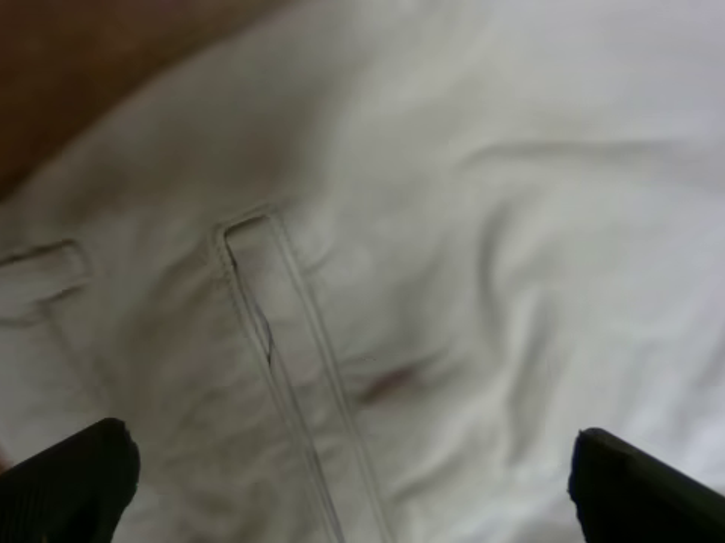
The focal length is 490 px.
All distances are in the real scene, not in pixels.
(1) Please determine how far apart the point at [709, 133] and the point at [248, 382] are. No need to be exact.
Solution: Just about 18 cm.
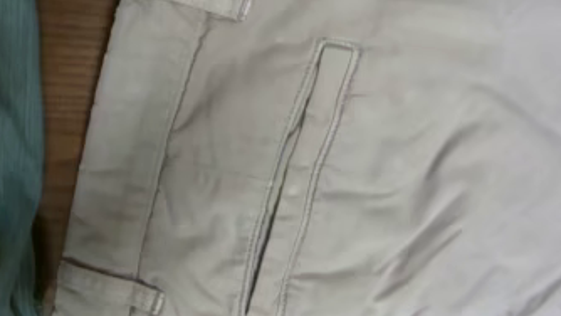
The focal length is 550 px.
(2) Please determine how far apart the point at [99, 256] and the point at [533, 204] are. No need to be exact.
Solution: Just about 23 cm.
